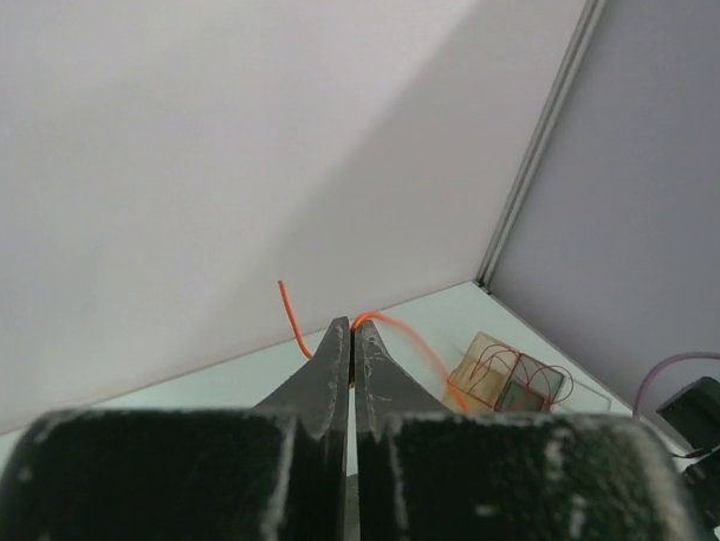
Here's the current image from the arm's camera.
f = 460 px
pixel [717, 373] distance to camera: 78.5 centimeters
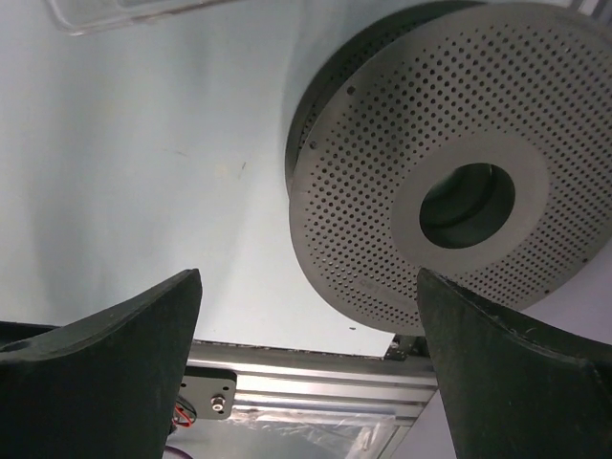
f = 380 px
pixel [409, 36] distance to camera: 15.9 centimeters
